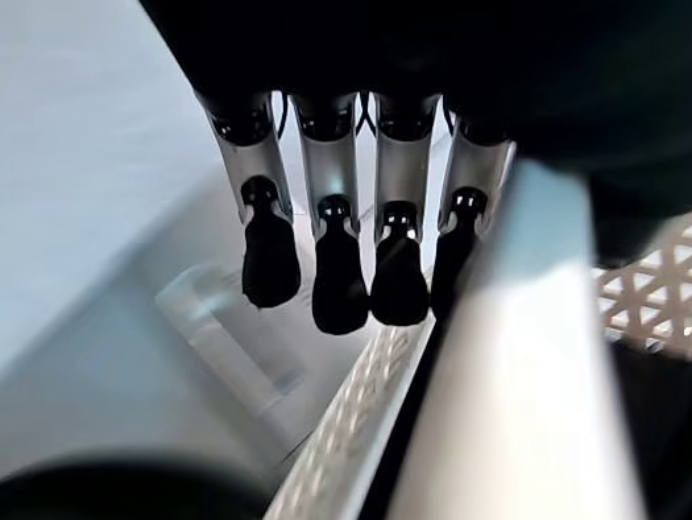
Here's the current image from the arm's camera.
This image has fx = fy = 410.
**Of the two, the surface at 659,207 and the surface at 527,466, which is closest to the camera?**
surface at 527,466

**What's the length of the vector from the surface at 527,466 to the surface at 348,479 (inches)? No need to be exact.**
2

**Distance of the surface at 562,360 from the lens (inches)? No need to be exact.**
3

**Which is further into the scene, the surface at 293,362 or the surface at 348,479?**
surface at 293,362

**Can you tell how far the surface at 222,268 is from the camera (inches)? No need to be exact.**
14

**Say the depth of the surface at 637,244. (Unit: inches) No need to be exact.**
4

